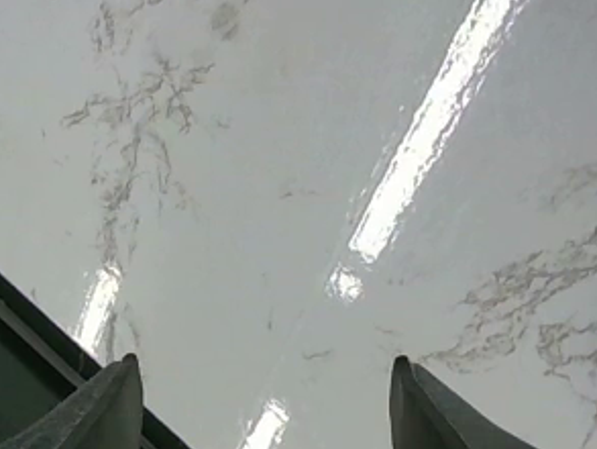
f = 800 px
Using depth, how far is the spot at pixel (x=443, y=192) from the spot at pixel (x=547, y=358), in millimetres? 63 millimeters
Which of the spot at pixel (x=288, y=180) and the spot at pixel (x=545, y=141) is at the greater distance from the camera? the spot at pixel (x=288, y=180)
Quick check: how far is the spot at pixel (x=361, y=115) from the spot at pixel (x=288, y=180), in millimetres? 38 millimeters
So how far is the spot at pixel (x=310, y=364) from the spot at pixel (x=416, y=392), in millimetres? 179 millimeters
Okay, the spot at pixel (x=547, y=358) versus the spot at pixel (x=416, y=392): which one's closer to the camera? the spot at pixel (x=416, y=392)
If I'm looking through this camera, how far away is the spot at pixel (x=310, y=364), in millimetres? 302 millimeters
